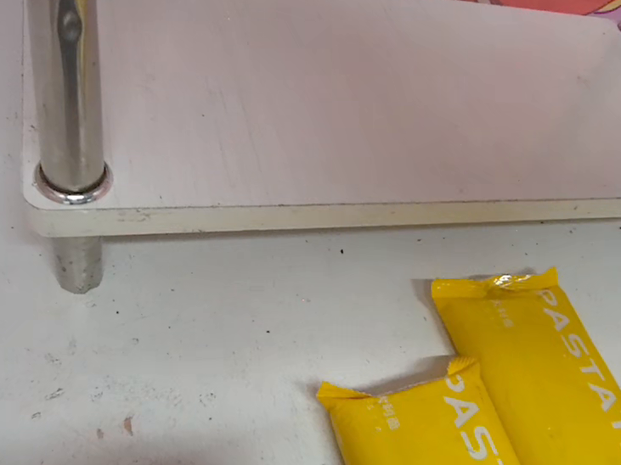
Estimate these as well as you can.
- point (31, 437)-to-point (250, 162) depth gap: 4.8 cm
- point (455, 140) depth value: 33.9 cm
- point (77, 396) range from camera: 24.9 cm
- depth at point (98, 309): 27.9 cm
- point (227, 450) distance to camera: 25.3 cm
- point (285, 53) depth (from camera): 34.8 cm
